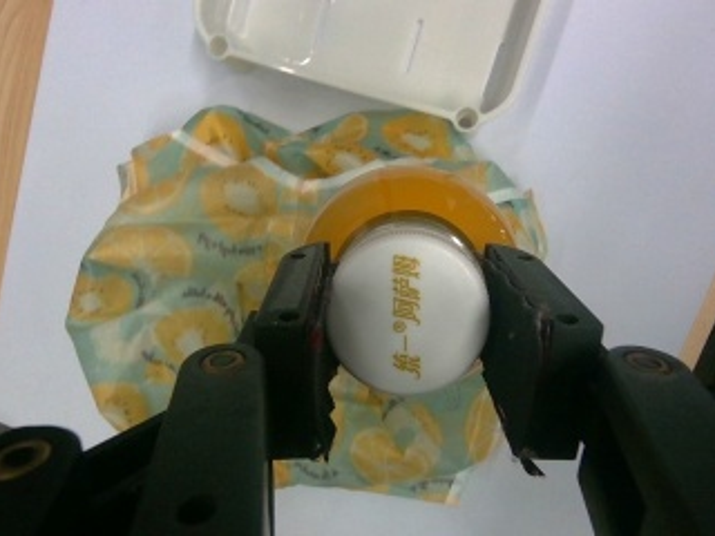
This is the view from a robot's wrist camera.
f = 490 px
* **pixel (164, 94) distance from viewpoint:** 35.4 centimetres.
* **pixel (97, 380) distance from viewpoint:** 28.5 centimetres.
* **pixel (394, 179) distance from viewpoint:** 12.0 centimetres.
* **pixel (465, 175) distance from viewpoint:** 26.6 centimetres.
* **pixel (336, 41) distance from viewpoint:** 32.5 centimetres.
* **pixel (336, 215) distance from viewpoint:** 12.4 centimetres.
